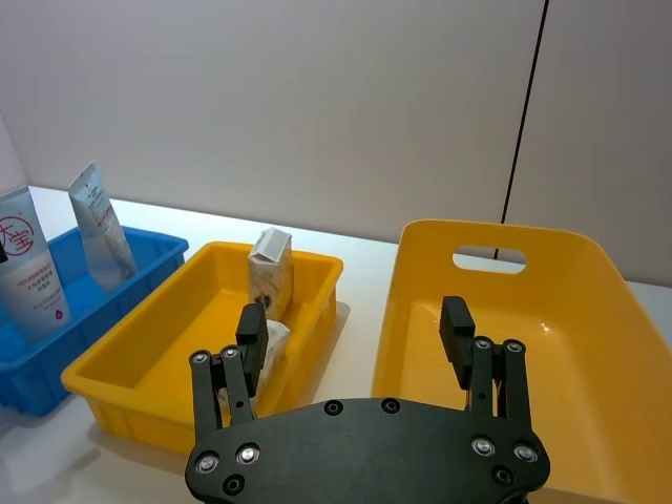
### the depth at the slimmer pale tube seen at <100, 225> in metres? Leave out the unit.
0.450

### What's the range from the camera to the leaning carton seen at <275, 340> in metres? Leave out the unit.
0.319

### Figure out whether the surface at <273, 51> or the standing carton seen at <270, 271> is nearer the camera.
standing carton seen at <270, 271>

### From the standing carton seen at <270, 271>, how far is the leaning carton seen at <275, 340> in metres? Leave out the unit.
0.114

### What is the depth value of the surface at <443, 244> in metres? Leave out the unit.
0.476

### Has the surface at <585, 347> got more than 0.77 m of space between it and the camera? Yes or no?
No.

### distance from camera to the surface at <5, 330> in metres? Leave out the unit.
0.472

